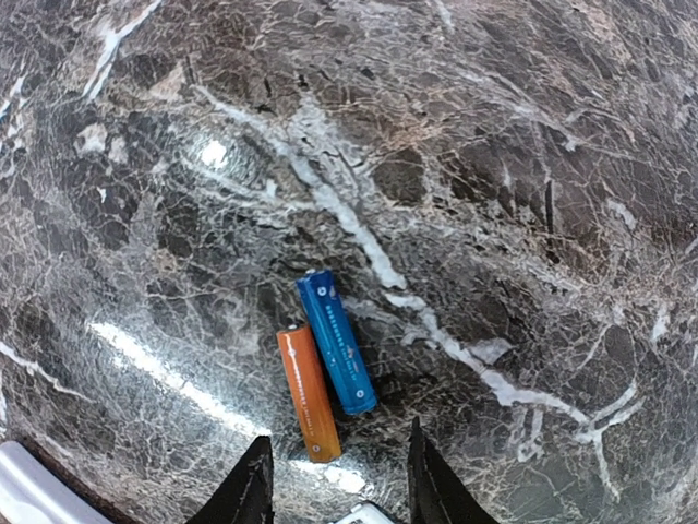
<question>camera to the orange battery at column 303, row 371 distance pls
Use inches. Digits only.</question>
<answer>4.0</answer>
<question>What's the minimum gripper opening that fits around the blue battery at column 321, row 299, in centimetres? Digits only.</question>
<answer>1.0</answer>
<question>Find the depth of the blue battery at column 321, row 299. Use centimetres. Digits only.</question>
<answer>10.1</answer>
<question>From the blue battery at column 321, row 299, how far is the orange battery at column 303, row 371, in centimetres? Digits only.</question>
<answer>2.2</answer>
